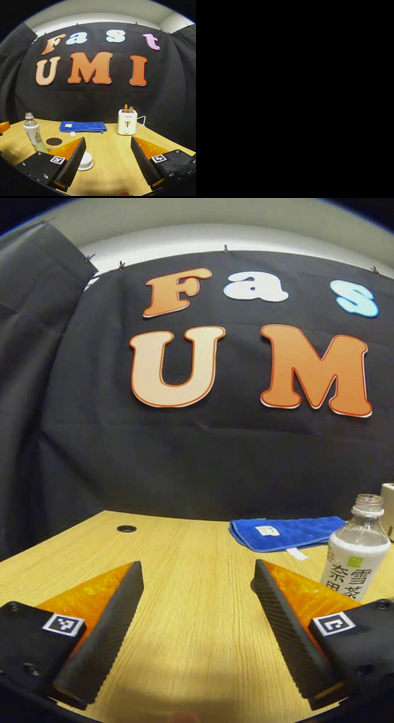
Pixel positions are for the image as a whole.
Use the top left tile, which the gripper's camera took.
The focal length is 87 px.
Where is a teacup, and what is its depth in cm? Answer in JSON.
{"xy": [85, 160], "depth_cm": 20.1}
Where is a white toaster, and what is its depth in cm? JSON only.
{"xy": [127, 122], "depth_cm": 51.4}
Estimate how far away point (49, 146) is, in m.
0.296
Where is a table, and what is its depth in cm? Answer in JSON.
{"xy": [108, 152], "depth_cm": 31.7}
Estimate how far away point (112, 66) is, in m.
0.696
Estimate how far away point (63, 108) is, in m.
0.695
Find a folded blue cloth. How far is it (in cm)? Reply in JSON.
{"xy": [82, 127], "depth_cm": 58.3}
